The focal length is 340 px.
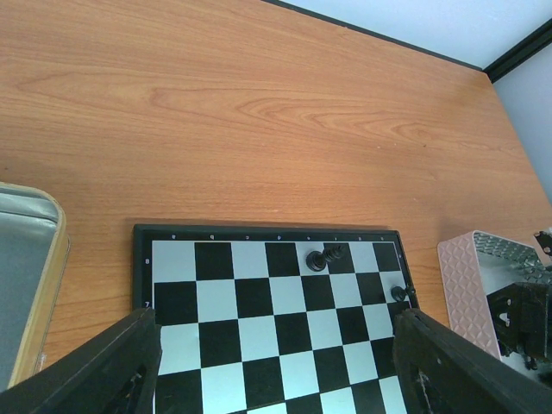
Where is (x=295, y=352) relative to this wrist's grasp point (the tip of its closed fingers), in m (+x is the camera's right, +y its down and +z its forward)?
(0.017, 0.083, 0.179)

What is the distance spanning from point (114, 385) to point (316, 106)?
0.406 meters

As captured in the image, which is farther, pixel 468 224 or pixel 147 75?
pixel 468 224

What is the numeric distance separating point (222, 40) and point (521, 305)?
429mm

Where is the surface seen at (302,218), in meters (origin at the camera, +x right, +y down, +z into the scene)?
(0.030, 0.011, 0.352)

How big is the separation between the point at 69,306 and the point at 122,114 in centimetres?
17.3

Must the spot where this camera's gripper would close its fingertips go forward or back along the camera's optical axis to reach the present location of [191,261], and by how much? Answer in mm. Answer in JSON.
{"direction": "forward", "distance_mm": 172}

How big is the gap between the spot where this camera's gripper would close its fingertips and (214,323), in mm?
176

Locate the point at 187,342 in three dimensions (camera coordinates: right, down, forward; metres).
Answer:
(-0.062, 0.098, 0.243)

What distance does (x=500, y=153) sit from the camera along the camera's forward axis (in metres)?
0.600

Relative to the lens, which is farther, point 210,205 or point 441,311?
point 441,311

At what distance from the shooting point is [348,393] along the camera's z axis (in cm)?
27.9

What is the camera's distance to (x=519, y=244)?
42.7cm

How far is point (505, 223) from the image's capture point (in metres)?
0.518

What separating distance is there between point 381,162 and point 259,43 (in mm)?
222

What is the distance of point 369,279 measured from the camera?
1.106 ft

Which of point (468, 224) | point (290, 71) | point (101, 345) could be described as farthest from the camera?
point (468, 224)

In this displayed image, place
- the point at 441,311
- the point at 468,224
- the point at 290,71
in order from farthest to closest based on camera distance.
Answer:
the point at 468,224 → the point at 290,71 → the point at 441,311

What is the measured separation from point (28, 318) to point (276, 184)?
0.238 meters

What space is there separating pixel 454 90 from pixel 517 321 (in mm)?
456

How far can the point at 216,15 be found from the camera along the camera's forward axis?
419mm

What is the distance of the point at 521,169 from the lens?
2.000 feet

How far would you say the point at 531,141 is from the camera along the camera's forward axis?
0.693 metres

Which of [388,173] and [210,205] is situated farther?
[388,173]

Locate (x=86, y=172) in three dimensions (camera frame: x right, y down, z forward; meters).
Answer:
(-0.154, -0.029, 0.276)

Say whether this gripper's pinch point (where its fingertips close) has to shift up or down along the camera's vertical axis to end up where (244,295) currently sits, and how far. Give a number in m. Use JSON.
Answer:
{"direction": "down", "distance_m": 0.036}

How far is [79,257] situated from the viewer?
0.817ft
